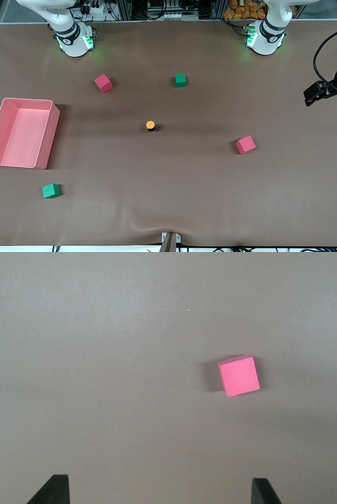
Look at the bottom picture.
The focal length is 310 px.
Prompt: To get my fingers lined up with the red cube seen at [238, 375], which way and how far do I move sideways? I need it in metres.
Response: 0.113 m right

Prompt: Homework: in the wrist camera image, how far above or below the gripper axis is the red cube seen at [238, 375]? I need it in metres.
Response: 0.032 m up

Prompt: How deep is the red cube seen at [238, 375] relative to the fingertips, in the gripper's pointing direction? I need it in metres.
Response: 0.387 m

